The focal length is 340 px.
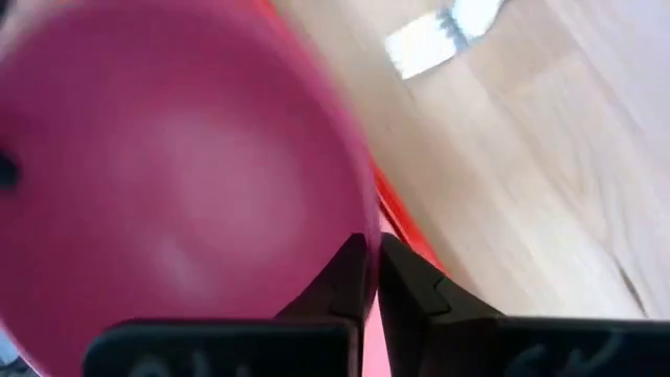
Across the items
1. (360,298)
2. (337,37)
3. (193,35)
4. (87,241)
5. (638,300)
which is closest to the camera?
(360,298)

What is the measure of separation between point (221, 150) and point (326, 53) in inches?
5.35

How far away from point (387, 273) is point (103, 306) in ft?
0.40

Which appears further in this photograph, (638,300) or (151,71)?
(638,300)

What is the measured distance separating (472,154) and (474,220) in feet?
0.14

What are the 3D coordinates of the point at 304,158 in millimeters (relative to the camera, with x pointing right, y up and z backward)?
(-13, 13, -131)

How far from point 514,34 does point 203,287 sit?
0.683 ft

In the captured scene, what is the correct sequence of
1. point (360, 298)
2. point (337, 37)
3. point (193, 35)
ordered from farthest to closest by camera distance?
point (337, 37) > point (193, 35) > point (360, 298)

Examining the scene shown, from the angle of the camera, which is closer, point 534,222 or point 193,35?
point 193,35

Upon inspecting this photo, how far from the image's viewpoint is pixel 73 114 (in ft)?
0.41

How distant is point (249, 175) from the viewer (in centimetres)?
14.1

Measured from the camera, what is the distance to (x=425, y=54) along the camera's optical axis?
21.1 centimetres

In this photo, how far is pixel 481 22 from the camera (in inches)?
7.66

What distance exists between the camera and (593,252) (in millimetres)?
186

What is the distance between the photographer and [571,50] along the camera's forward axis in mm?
178

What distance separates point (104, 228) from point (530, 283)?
0.744 feet

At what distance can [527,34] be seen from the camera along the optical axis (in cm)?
18.5

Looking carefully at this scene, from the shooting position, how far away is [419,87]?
0.22m

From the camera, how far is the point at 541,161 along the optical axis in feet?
0.63

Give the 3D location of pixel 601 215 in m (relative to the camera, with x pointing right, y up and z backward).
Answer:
(0.143, -0.012, -0.182)

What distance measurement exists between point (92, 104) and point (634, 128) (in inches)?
9.73

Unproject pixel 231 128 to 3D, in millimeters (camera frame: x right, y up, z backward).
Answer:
(-43, 26, -138)

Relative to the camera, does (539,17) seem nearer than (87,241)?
No
